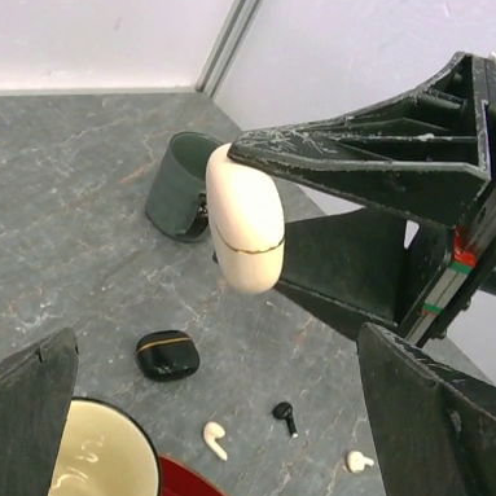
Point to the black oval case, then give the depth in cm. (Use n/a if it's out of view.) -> (x=167, y=354), 42 cm
